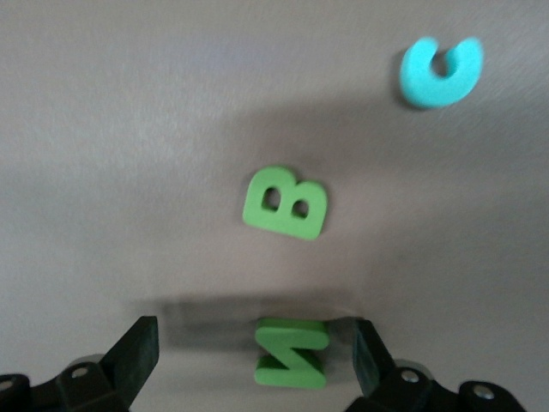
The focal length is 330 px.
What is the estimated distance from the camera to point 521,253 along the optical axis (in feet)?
0.436

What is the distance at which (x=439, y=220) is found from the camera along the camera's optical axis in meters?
0.132

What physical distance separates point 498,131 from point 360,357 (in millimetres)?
103

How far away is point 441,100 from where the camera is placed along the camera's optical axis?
0.115 meters

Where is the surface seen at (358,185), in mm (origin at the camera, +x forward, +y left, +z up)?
(132, -32, 9)

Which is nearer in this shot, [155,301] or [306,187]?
[306,187]

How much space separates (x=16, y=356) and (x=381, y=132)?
200 millimetres

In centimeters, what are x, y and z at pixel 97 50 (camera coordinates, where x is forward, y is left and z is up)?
(12.7, 6.9, 6.1)

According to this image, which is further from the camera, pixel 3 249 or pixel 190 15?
pixel 3 249

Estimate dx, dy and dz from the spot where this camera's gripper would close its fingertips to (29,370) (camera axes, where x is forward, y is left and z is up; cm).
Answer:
(0.0, 11.3, -1.8)

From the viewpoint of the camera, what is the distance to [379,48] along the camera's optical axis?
0.392ft

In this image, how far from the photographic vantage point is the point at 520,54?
11.7 cm

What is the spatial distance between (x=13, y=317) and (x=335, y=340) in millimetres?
153

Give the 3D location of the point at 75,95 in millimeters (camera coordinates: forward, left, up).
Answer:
(132, 81, 46)

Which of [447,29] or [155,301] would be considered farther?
[155,301]

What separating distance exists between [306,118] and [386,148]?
0.107 feet

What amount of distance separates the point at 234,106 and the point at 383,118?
5.7 centimetres

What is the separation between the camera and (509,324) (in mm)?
140

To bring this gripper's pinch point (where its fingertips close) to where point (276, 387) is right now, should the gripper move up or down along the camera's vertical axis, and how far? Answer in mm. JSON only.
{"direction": "down", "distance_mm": 22}

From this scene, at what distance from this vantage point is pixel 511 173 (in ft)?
0.414

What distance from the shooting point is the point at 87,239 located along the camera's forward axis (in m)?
0.146

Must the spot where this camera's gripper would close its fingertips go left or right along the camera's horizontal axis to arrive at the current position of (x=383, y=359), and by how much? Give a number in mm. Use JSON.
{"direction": "right", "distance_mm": 48}

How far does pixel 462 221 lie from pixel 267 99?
91mm

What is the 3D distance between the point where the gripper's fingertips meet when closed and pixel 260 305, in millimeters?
26

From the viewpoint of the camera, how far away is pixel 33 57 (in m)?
0.130
